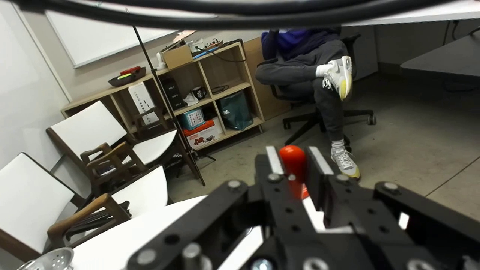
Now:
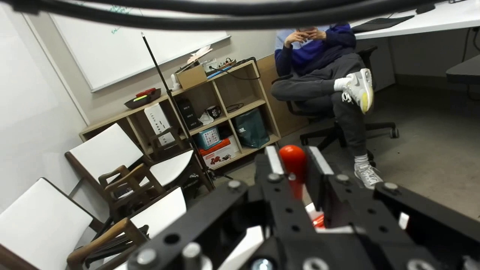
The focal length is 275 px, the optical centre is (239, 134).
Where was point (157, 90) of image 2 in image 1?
[142, 69]
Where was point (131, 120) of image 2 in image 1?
[114, 98]
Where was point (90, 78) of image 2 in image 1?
[73, 54]
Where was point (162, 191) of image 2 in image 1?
[145, 169]
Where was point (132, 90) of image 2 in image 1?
[116, 68]
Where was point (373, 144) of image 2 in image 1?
[351, 130]
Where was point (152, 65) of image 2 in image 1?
[136, 43]
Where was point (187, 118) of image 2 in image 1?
[171, 98]
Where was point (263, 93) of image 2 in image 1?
[248, 76]
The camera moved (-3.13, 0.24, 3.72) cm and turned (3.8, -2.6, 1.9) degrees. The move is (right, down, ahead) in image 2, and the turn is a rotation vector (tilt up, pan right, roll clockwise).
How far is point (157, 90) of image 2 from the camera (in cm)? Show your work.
Match in image 1: (142, 69)
Lens distortion: small
Without the rotation = (142, 69) rotated by (-3.8, 2.6, -1.9) degrees = (155, 92)
Parallax in x = 155 - 157 = -2 px, too small to triangulate
Estimated depth: about 200.6 cm
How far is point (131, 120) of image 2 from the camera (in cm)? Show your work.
Match in image 1: (114, 98)
Lens distortion: small
Without the rotation = (114, 98) rotated by (-3.8, 2.6, -1.9) degrees = (129, 121)
Parallax in x = 129 - 131 = -2 px, too small to triangulate
Estimated depth: about 201.9 cm
